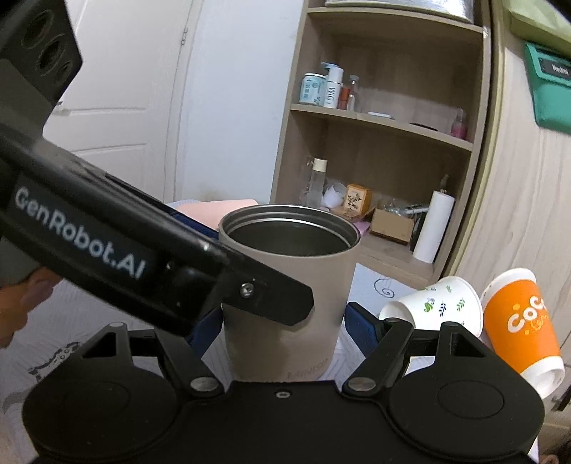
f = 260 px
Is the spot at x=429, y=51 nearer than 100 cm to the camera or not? yes
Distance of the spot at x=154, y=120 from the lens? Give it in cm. 112.7 cm
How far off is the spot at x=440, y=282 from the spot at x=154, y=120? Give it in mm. 1390 mm
